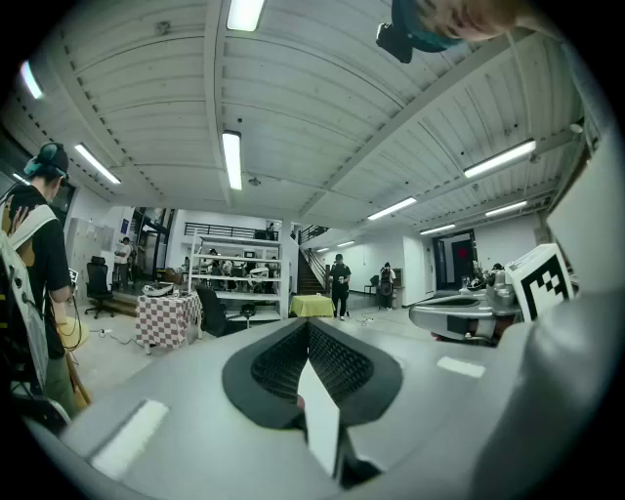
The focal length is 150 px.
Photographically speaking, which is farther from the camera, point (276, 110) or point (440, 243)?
point (440, 243)

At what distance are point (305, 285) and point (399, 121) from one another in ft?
18.73

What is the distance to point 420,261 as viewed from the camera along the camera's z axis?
4.70m

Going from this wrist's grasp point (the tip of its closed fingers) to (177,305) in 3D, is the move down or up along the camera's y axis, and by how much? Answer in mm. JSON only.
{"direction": "down", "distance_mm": 633}

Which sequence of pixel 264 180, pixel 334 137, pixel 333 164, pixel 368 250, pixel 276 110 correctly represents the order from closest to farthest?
1. pixel 276 110
2. pixel 334 137
3. pixel 333 164
4. pixel 264 180
5. pixel 368 250

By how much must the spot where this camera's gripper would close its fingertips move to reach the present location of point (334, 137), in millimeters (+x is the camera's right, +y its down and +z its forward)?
(348, -1531, 1608)

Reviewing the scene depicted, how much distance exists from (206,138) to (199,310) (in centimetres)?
254.5

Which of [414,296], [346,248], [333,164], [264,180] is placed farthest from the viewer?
[346,248]

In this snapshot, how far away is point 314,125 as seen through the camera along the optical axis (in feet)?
5.07

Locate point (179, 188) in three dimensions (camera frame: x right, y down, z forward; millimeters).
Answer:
(-3027, -1344, 2680)

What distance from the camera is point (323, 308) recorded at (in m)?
2.77

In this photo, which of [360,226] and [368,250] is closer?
[360,226]

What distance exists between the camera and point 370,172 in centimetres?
238.4

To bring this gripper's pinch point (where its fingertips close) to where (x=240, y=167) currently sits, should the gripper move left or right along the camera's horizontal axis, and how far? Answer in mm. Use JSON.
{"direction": "left", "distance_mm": 941}

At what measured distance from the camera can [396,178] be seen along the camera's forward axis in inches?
96.87

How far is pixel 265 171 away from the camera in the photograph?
2.46m

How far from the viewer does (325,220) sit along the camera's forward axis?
4.55 meters

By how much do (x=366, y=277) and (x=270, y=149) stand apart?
5.36m

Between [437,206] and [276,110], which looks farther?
[437,206]

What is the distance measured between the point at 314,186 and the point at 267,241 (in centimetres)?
158.5

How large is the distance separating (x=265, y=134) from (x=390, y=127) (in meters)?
1.60

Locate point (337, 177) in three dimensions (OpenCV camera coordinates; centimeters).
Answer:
(51.9, -122.9, 246.3)

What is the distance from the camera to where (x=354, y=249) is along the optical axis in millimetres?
6196

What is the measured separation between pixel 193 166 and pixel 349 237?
5.46 meters

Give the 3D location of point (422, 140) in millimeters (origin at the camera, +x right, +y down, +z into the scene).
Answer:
(1614, -1503, 1504)

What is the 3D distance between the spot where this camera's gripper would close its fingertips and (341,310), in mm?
4085

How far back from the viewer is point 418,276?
453.9 cm
